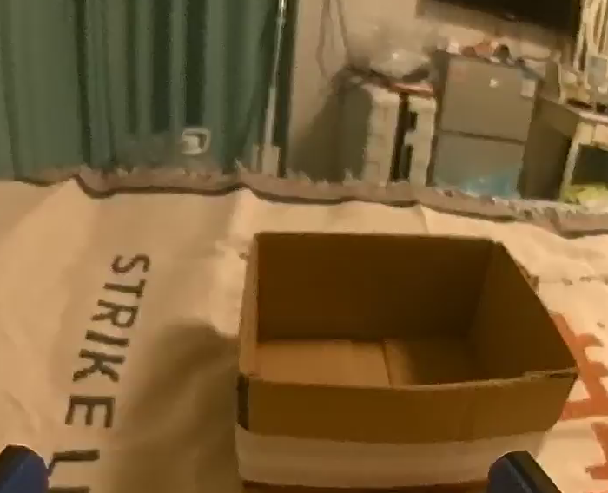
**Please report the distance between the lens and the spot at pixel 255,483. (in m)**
around 0.329 m

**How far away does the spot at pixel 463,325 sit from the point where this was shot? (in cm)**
around 49.5 cm

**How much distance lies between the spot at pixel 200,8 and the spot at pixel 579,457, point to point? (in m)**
around 2.180 m

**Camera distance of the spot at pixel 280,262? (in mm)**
around 454 mm

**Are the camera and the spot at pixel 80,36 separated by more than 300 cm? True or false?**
false

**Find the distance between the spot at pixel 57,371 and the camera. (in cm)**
around 42.3 cm

